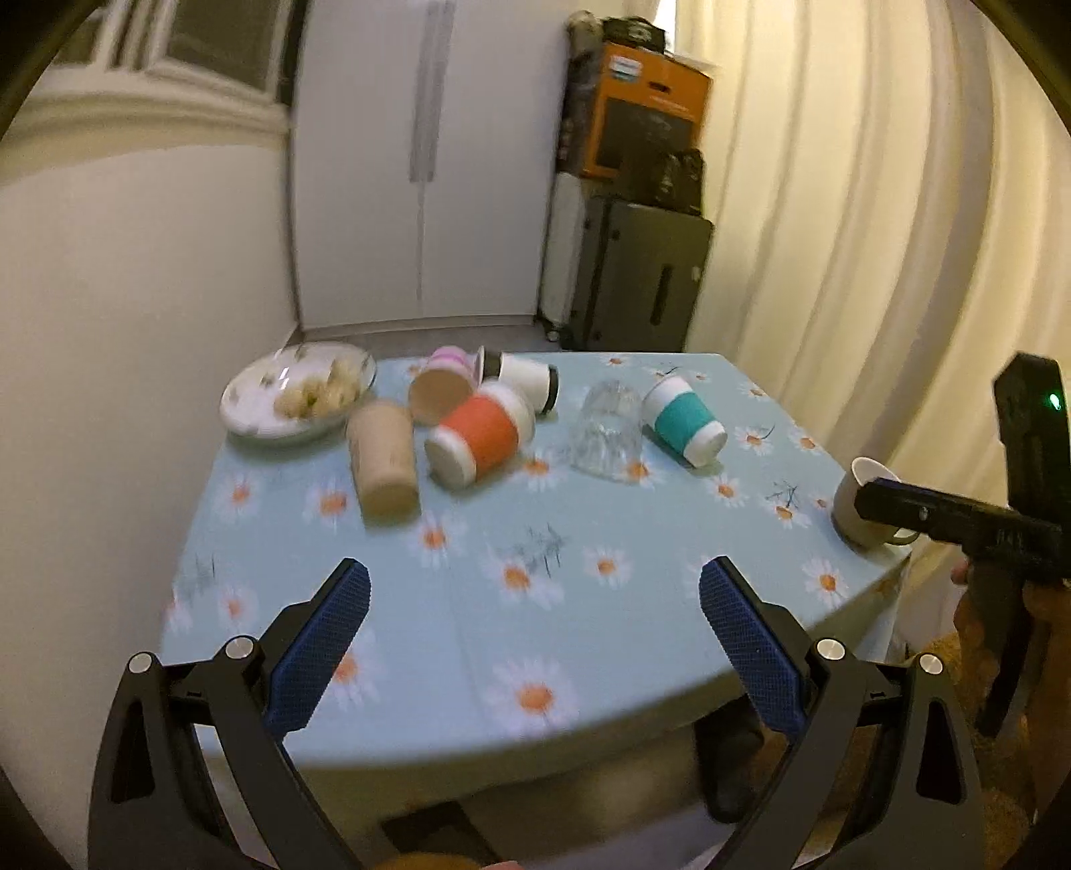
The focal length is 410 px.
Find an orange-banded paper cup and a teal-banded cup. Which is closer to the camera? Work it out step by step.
Orange-banded paper cup: pixel (492, 424), depth ~ 37.3 cm
Teal-banded cup: pixel (675, 412), depth ~ 43.4 cm
Compare the depths: 37.3 < 43.4
Closer: orange-banded paper cup
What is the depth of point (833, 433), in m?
0.91
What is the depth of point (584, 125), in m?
1.11
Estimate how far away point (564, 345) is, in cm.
161.2
